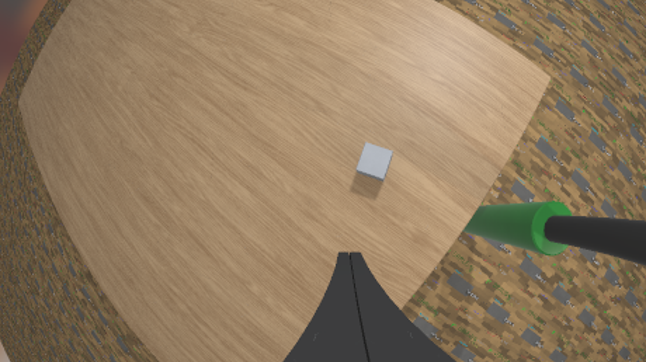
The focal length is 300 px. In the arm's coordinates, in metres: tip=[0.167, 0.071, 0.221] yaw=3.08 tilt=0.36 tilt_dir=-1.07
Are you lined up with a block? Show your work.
Block: pixel (374, 162)
Where the gripper would land: (374, 226)
Error right in the image: about 0.001 m
Error up in the image: about 0.094 m
Image right, in the arm's axes = (cos(yaw), sin(yaw)) = (cos(3.08), sin(3.08)) = (-0.998, 0.062)
Image up, in the arm's axes = (-sin(yaw), cos(yaw)) = (-0.062, -0.998)
Move = error right * image right + error up * image up = 0.001 * (-0.998, 0.062) + 0.094 * (-0.062, -0.998) = (-0.007, -0.094) m
New position = tip + move = (0.167, 0.071) + (-0.007, -0.094) = (0.160, -0.023) m
Distance to move = sqrt((-0.007)^2 + (-0.094)^2) = 0.094 m
Lined up (within 0.02 m)? 0.094 >= 0.02, so no
